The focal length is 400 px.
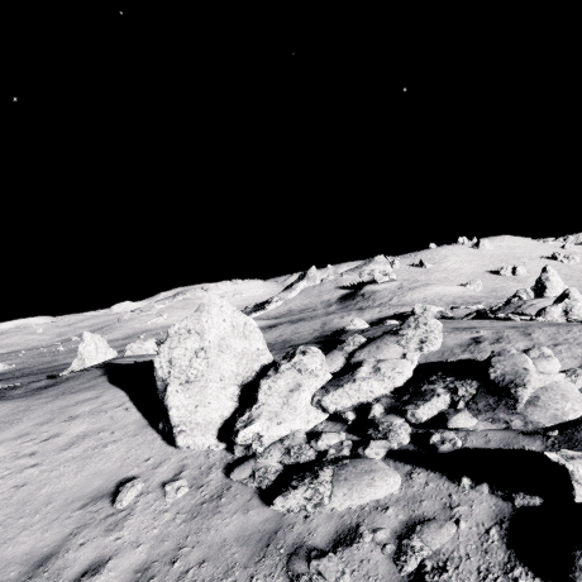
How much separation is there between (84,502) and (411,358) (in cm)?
781

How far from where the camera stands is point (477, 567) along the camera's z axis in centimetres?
493

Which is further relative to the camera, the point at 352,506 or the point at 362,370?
the point at 362,370

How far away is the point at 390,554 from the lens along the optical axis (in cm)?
535

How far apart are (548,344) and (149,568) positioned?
982 centimetres

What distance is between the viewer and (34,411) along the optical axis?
1304 centimetres

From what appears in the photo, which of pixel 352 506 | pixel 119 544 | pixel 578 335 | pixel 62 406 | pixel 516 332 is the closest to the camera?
pixel 352 506

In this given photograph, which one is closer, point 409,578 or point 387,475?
point 409,578

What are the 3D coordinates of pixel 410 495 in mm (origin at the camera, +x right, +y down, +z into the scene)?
(1717, 3023, 6198)

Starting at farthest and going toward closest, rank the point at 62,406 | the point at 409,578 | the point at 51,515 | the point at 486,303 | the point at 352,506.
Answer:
the point at 486,303 → the point at 62,406 → the point at 51,515 → the point at 352,506 → the point at 409,578

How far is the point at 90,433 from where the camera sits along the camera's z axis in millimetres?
10924

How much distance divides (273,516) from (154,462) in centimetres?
369

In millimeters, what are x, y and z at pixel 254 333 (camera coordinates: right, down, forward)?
(-1029, 1200, 10998)

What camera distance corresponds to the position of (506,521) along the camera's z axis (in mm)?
5380

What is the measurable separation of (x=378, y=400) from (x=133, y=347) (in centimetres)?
3177

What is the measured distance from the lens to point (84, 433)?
11.0m

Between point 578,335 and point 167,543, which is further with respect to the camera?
point 578,335

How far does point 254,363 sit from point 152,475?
11.6 ft

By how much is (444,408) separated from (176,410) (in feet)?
19.4

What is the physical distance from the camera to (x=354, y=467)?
684cm

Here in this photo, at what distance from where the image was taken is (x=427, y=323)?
1120 centimetres

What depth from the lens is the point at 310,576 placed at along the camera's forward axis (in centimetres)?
532

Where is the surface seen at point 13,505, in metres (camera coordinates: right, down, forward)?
(-6.13, 4.76, 8.44)
